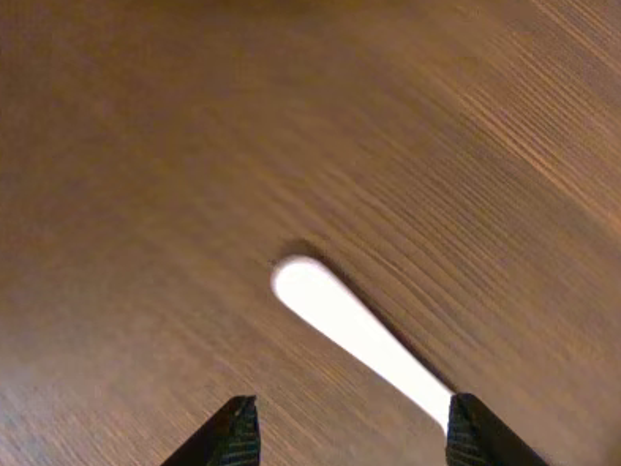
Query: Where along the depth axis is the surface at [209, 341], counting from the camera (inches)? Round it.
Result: 9
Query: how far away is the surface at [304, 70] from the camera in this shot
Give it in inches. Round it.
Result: 9
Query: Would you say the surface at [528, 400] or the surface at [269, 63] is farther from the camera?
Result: surface at [269, 63]
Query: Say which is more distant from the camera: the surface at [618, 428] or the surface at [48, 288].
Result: surface at [48, 288]
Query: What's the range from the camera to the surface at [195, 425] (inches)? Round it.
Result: 9
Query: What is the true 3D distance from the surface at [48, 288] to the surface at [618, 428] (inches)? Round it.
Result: 10
